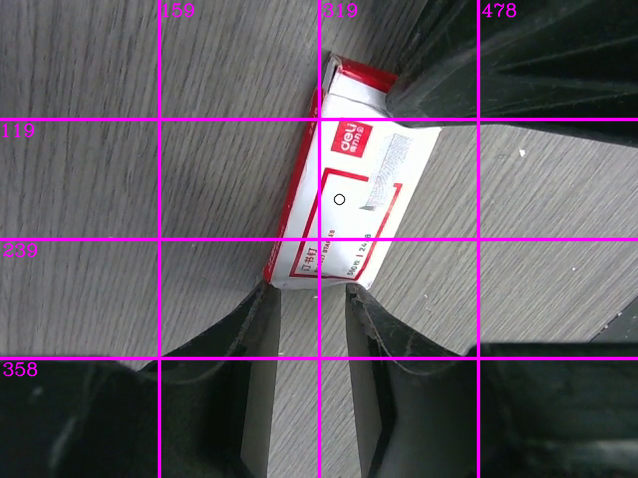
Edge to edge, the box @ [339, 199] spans 4 cm.
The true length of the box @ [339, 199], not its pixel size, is 8 cm.
